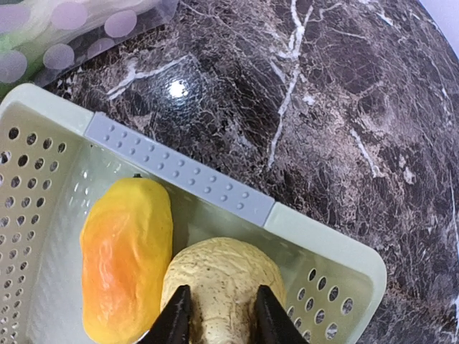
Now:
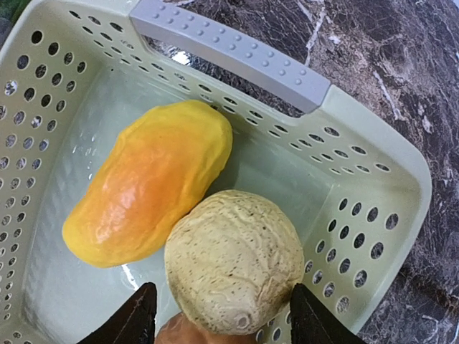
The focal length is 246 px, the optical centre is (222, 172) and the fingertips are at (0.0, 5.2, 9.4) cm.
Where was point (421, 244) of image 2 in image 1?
[403, 292]
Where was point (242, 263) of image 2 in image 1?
out of view
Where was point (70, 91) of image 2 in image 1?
[54, 170]
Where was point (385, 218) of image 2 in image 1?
[342, 302]
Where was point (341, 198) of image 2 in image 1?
[310, 267]
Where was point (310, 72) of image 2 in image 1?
[254, 193]
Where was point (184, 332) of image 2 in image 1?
out of view
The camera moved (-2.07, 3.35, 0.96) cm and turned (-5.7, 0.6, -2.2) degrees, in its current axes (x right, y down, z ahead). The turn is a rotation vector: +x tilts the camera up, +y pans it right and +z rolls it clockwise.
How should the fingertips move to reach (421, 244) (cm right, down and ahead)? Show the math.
Same point in image 1: (403, 292)
Lens distortion: too large to triangulate
Depth ≈ 16.3 cm
Right of the camera ≈ 17.7 cm
Down from the camera ≈ 6.4 cm
From the fingertips = (right, down, depth) - fingertips = (17.7, 6.4, 16.3) - (0.0, 5.2, 9.4) = (17.7, 1.2, 6.9) cm
Between the fingers? no
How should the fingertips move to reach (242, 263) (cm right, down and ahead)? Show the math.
Same point in image 1: out of view, so can't triangulate
Depth ≈ 8.5 cm
Right of the camera ≈ 0.7 cm
Down from the camera ≈ 3.3 cm
From the fingertips = (right, down, depth) - fingertips = (0.7, 3.3, 8.5) - (0.0, 5.2, 9.4) = (0.7, -1.9, -0.9) cm
Between the fingers? no
